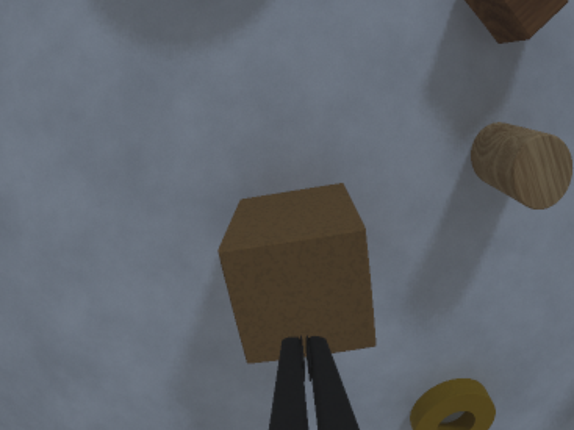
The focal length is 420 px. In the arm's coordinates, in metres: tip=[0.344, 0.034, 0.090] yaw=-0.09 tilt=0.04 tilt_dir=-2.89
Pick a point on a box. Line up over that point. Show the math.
Box: pixel (299, 271)
Spot straight below the gripper: (302, 304)
Error right in the image ~ -0.001 m
Error up in the image ~ 0.015 m
Image right, in the arm's axes = (cos(yaw), sin(yaw)) = (cos(-0.09), sin(-0.09)) = (0.996, -0.090)
Image up, in the arm's axes = (-sin(yaw), cos(yaw)) = (0.090, 0.996)
Move = error right * image right + error up * image up = -0.001 * (0.996, -0.090) + 0.015 * (0.090, 0.996) = (0.000, 0.015) m
Target = tip + move = (0.344, 0.034) + (0.000, 0.015) = (0.344, 0.049) m
Length of the move = sqrt(0.000**2 + 0.015**2) = 0.015 m
Lined up before the move (within 0.02 m)? 0.015 < 0.02, so yes
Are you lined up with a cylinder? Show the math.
Cylinder: pixel (523, 163)
Spot straight below the gripper: (302, 304)
Error right in the image ~ 0.108 m
Error up in the image ~ 0.059 m
Image right, in the arm's axes = (cos(yaw), sin(yaw)) = (cos(-0.09), sin(-0.09)) = (0.996, -0.090)
Image up, in the arm's axes = (-sin(yaw), cos(yaw)) = (0.090, 0.996)
Move = error right * image right + error up * image up = 0.108 * (0.996, -0.090) + 0.059 * (0.090, 0.996) = (0.113, 0.049) m
Target = tip + move = (0.344, 0.034) + (0.113, 0.049) = (0.457, 0.083) m
Length of the move = sqrt(0.113**2 + 0.049**2) = 0.123 m
Lined up (within 0.02 m)? 0.123 >= 0.02, so no
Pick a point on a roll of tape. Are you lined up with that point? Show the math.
Roll of tape: pixel (449, 402)
Spot straight below the gripper: (302, 304)
Error right in the image ~ 0.112 m
Error up in the image ~ -0.121 m
Image right, in the arm's axes = (cos(yaw), sin(yaw)) = (cos(-0.09), sin(-0.09)) = (0.996, -0.090)
Image up, in the arm's axes = (-sin(yaw), cos(yaw)) = (0.090, 0.996)
Move = error right * image right + error up * image up = 0.112 * (0.996, -0.090) + (-0.121) * (0.090, 0.996) = (0.101, -0.131) m
Target = tip + move = (0.344, 0.034) + (0.101, -0.131) = (0.445, -0.097) m
Length of the move = sqrt(0.101**2 + (-0.131)**2) = 0.165 m
Lined up (within 0.02 m)? 0.165 >= 0.02, so no
